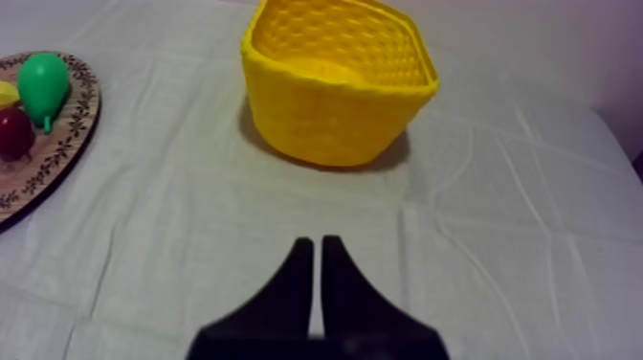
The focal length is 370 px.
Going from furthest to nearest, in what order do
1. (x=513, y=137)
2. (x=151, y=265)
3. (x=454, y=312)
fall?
1. (x=513, y=137)
2. (x=454, y=312)
3. (x=151, y=265)

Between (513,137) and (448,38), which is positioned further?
(448,38)

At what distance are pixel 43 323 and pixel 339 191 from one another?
0.913 ft

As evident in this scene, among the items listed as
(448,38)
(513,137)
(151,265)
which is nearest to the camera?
(151,265)

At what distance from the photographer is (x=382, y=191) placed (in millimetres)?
357

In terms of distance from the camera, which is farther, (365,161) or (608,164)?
(608,164)

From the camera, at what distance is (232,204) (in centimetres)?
30.8

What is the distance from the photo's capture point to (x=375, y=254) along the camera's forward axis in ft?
1.012

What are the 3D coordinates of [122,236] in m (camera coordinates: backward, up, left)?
(-0.261, -0.044, 0.166)

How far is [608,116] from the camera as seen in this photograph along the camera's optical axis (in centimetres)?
68.2

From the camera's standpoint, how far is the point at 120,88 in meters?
0.369

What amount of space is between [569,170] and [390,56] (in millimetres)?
315

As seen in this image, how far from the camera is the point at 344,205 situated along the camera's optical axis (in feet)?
1.100

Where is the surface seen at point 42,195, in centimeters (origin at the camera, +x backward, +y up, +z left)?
(-25.9, -1.3, 25.9)

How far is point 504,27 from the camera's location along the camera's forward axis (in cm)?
57.9

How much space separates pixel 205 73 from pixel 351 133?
218 mm

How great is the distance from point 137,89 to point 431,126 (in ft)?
1.165

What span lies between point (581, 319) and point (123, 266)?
430 millimetres

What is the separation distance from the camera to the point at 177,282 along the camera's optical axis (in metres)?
0.250

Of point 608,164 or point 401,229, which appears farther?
point 608,164

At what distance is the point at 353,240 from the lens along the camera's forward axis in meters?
0.313

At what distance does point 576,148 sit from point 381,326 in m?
0.607

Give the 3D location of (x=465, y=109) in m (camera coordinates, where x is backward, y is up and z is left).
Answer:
(-0.498, 0.102, -0.189)
